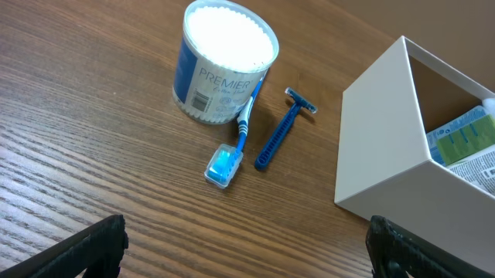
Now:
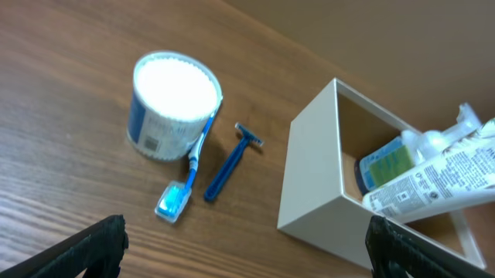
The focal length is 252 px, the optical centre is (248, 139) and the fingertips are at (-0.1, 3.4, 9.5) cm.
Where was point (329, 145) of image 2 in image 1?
[404, 107]
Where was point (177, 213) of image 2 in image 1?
[228, 178]
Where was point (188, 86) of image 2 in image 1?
[242, 37]
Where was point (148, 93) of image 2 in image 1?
[200, 40]
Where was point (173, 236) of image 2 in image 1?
[224, 203]
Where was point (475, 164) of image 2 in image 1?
out of view
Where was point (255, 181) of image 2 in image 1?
[308, 151]
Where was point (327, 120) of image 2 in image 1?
[398, 80]
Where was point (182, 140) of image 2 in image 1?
[233, 100]
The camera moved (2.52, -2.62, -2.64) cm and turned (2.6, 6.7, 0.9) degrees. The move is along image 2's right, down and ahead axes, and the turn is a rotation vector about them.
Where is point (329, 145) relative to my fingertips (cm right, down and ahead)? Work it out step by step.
Same point in image 1: (404, 107)
Lens distortion: small
Corrected for the turn = (404, 107) rotated by (-2.6, -6.7, -0.9) degrees = (365, 118)
Shift in x = 365 - 329 = 36 px
Pixels from centre = 365 - 248 = 117 px
Depth = (focal length · move right - pixels from centre · move ahead) / shift = (252 · 2.52 - 117 · (-2.64)) / 36 = (635.04 - (-308.88)) / 36 = 943.92 / 36 = 26.2 cm
Right of the camera = (x - centre x) · depth / focal length = (329 - 248) · 26.2 / 252 = 8.4 cm
Down from the camera = (y - centre y) · depth / focal length = (145 - 139) · 26.2 / 252 = 0.6 cm
Offset = (right, down, depth) - fingertips = (8.4, 0.6, 26.2) - (-0.1, 3.4, 9.5) = (8.5, -2.8, 16.7) cm
Between the fingers? no
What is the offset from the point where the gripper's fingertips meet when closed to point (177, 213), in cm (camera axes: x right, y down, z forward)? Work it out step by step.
Same point in image 1: (228, 178)
Lens distortion: small
Corrected for the turn = (228, 178) rotated by (-2.6, -6.7, -0.9) degrees = (198, 191)
Shift in y = 191 - 213 = -22 px
Pixels from centre = 191 - 139 = 52 px
Depth = (focal length · move down - pixels from centre · move ahead) / shift = (252 · (-2.62) - 52 · (-2.64)) / (-22) = (-660.24 - (-137.28)) / (-22) = -522.96 / (-22) = 23.8 cm
Right of the camera = (x - centre x) · depth / focal length = (177 - 248) · 23.8 / 252 = -6.7 cm
Down from the camera = (y - centre y) · depth / focal length = (213 - 139) · 23.8 / 252 = 7.0 cm
Offset = (right, down, depth) - fingertips = (-6.7, 7.0, 23.8) - (-0.1, 3.4, 9.5) = (-6.6, 3.6, 14.3) cm
Between the fingers? no
